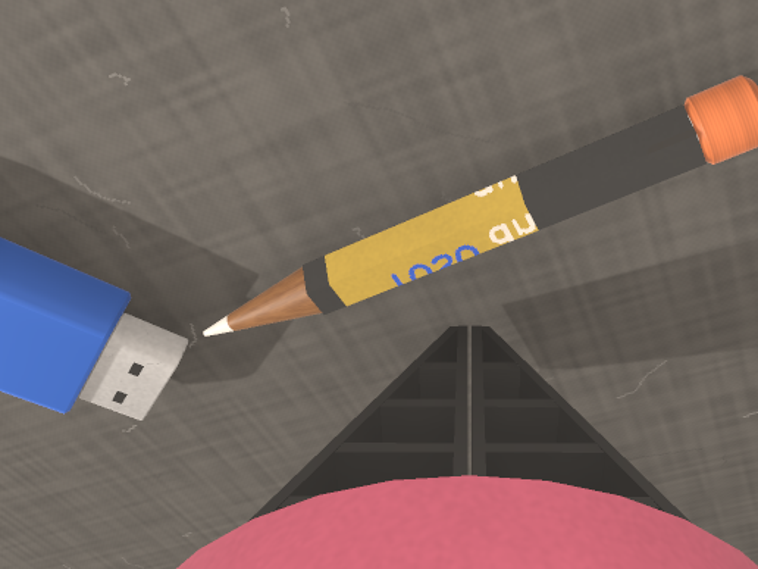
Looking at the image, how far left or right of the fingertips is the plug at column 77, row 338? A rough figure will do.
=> My estimate is 6 centimeters to the left.
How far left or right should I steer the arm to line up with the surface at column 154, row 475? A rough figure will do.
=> Best guess: 7 centimeters to the left.
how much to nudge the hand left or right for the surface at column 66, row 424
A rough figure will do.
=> Best guess: 8 centimeters to the left.
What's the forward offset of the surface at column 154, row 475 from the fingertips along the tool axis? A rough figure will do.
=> Something like 1 centimeter.
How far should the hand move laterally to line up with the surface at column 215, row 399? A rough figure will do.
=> It comes to 5 centimeters to the left.
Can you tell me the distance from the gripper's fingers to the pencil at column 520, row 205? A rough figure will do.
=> I estimate 4 centimeters.
